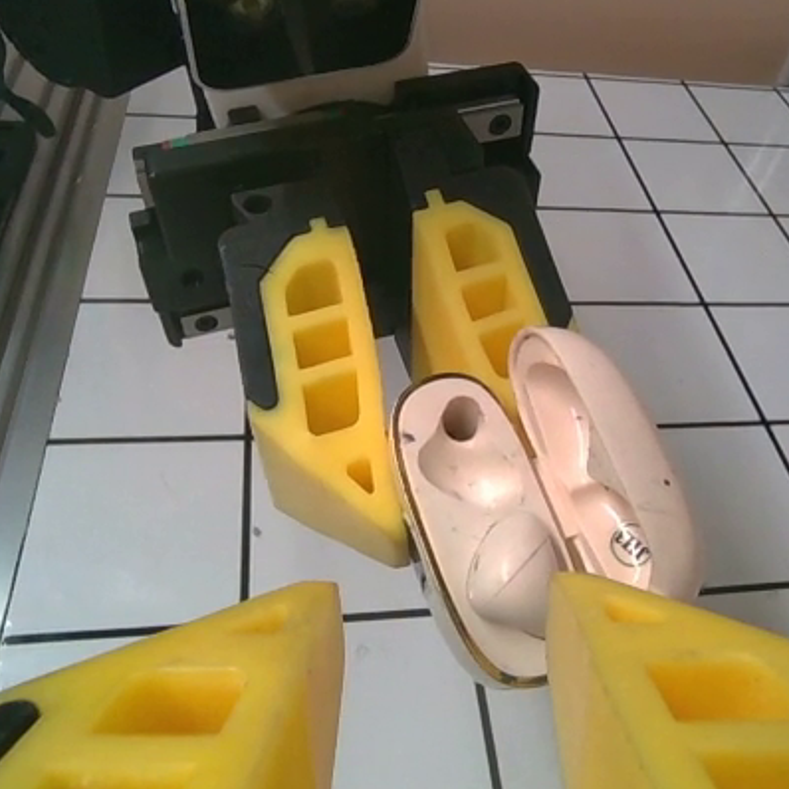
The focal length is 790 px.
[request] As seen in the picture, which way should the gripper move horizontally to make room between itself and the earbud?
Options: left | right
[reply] left
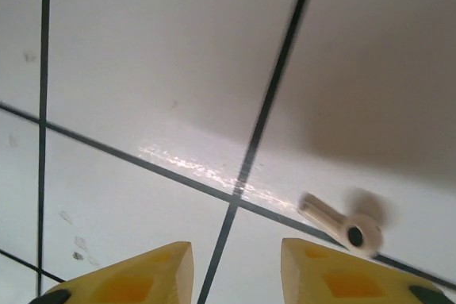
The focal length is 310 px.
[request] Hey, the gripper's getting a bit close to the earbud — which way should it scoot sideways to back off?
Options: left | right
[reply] left
